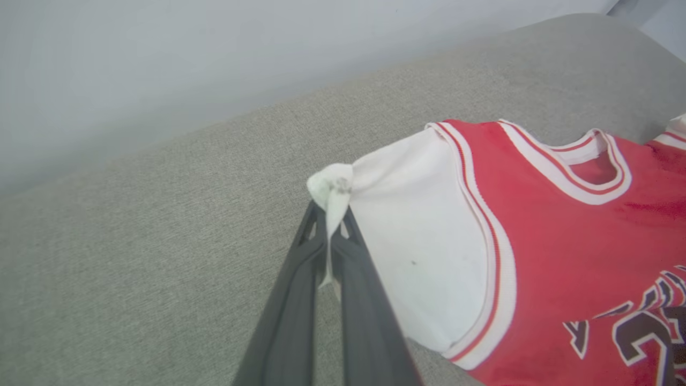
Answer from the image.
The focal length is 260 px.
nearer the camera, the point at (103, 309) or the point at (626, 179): The point at (103, 309)
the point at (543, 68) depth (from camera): 32.5 cm
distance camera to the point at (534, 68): 32.3 cm
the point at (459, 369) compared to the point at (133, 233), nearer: The point at (459, 369)
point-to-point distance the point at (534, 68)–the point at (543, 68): 1.5 cm
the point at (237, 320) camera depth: 17.1 cm
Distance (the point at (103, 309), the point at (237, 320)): 9.5 cm
